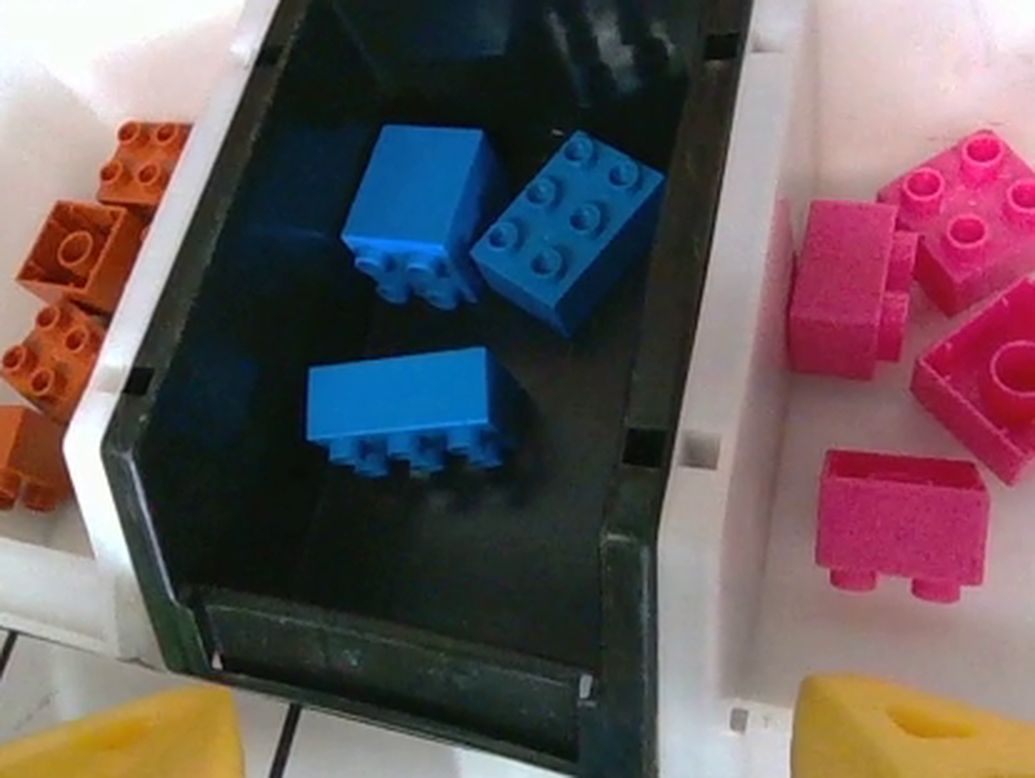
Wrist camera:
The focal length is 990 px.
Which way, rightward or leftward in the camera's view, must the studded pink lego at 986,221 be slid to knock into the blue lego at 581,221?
Leftward
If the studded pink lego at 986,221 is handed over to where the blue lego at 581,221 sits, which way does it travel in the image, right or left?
Left
